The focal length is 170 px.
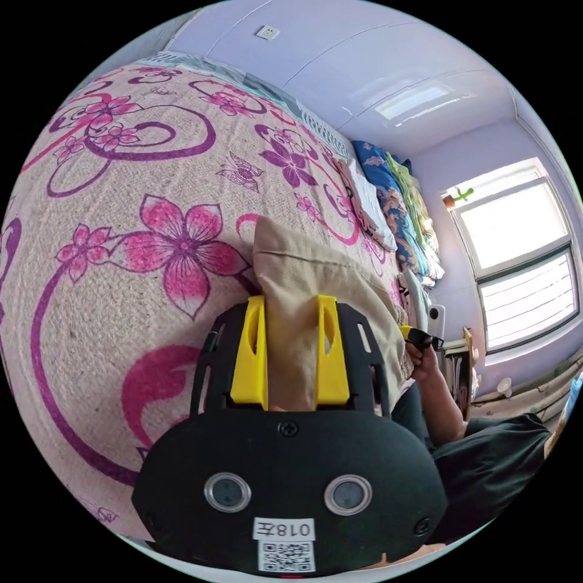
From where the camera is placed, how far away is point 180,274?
0.15m

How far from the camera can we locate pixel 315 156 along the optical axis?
494mm

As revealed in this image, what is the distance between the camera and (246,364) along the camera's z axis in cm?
7.4

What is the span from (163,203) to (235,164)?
0.558ft

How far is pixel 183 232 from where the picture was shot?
0.546 feet

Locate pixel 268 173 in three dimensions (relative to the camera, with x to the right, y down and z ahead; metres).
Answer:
(-0.052, -0.257, 0.301)

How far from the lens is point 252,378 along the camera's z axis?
6.8 cm

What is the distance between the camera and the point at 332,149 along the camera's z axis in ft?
2.42

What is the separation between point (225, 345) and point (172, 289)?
0.11 m

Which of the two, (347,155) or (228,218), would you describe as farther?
(347,155)

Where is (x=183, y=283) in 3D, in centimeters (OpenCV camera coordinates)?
(-11.4, -1.4, 15.5)

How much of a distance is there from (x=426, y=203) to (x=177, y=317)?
211.9cm

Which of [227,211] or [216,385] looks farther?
[227,211]

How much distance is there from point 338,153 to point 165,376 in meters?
1.24

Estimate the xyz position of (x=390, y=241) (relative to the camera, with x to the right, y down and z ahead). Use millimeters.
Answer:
(433, -246, 668)

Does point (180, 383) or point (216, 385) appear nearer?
point (216, 385)

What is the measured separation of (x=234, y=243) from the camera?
21.2 centimetres

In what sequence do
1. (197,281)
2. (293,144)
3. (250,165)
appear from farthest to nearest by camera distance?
1. (293,144)
2. (250,165)
3. (197,281)

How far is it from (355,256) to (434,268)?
1.05m

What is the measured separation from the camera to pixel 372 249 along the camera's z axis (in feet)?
1.94

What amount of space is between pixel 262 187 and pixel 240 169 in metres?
0.05

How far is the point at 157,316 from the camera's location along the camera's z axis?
12.8 centimetres

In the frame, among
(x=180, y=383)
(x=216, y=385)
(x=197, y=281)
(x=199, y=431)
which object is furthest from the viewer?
(x=197, y=281)
